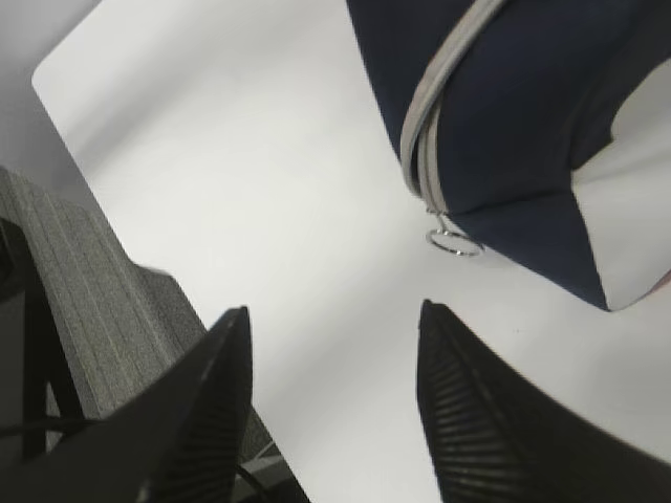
> What's the range from the camera to the spot at pixel x=290, y=67? Give it in centimetres. No need to be exact. Answer in JSON.
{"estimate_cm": 47}
> Does the spot at pixel x=472, y=132 lie beyond 9 centimetres of the camera? Answer in JSON.
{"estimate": true}
> Is the spot at pixel x=135, y=375 nearer the camera than the spot at pixel x=92, y=42 is? Answer in JSON.
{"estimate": false}
> am i right that the spot at pixel x=349, y=438 is further from camera than the spot at pixel x=46, y=456
Answer in JSON.
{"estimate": true}
